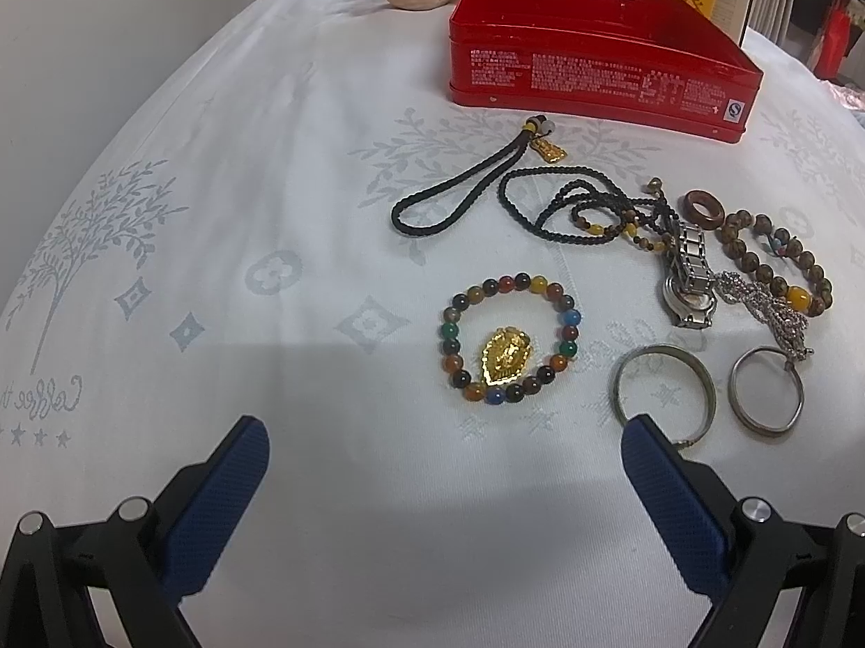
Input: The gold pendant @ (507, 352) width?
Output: Roughly 2.1 cm.
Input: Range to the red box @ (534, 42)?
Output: The red box @ (534, 42) sits about 25.0 cm away.
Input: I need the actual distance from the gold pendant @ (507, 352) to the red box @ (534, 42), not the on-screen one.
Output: ~21.5 cm
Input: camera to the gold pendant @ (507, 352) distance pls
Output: Around 17.8 cm.
